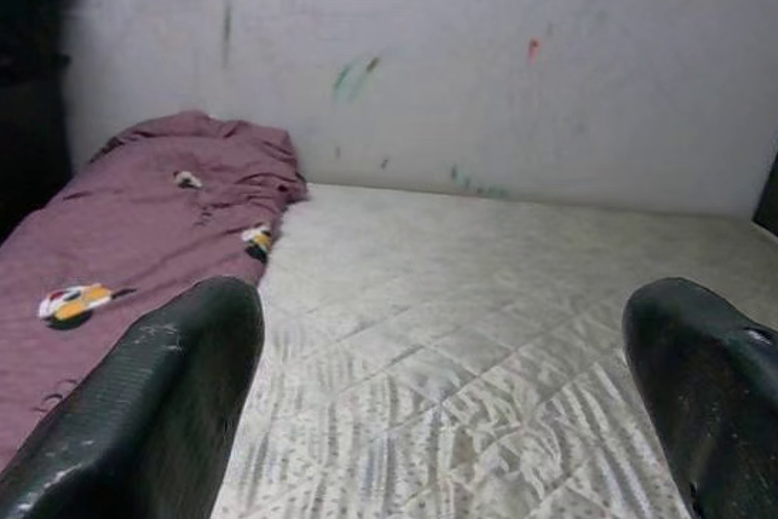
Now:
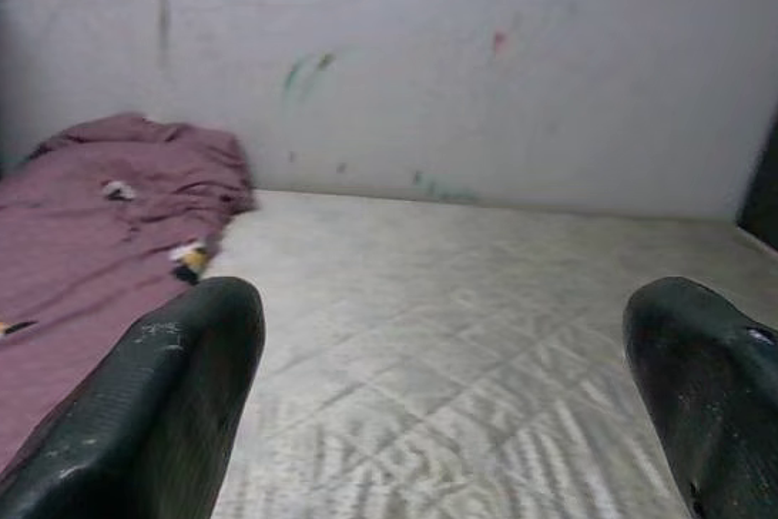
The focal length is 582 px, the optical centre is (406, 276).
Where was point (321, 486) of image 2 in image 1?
[399, 424]
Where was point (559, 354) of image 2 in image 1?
[593, 326]
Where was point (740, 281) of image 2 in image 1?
[756, 270]
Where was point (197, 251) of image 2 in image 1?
[264, 234]
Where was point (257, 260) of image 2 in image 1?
[315, 243]
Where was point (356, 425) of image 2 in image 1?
[422, 378]
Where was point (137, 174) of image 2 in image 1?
[202, 166]
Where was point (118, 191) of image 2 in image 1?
[188, 181]
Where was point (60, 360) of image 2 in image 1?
hidden
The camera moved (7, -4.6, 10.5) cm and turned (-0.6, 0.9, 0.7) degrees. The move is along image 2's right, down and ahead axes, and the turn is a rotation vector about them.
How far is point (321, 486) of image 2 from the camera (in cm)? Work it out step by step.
In image 1: (399, 424)
Lens distortion: small
Corrected for the turn = (399, 424) rotated by (0.6, -0.9, -0.7) degrees = (392, 418)
Parallax in x = 392 - 321 = 71 px
Pixels from centre = 392 - 406 = -14 px
Depth = (focal length · move right - pixels from centre · move ahead) / parallax = (582 · 7 - (-14) · 10.5) / 71 = (4074 - (-147)) / 71 = 4221 / 71 = 59.5 cm
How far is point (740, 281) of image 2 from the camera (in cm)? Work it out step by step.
In image 1: (756, 270)
Lens distortion: small
Corrected for the turn = (756, 270) rotated by (0.6, -0.9, -0.7) degrees = (744, 260)
Parallax in y = 260 - 281 = -21 px
Pixels from centre = 260 - 276 = -16 px
Depth = (focal length · move down - pixels from centre · move ahead) / parallax = (582 · (-4.6) - (-16) · 10.5) / (-21) = (-2677.2 - (-168)) / (-21) = -2509.2 / (-21) = 119.5 cm
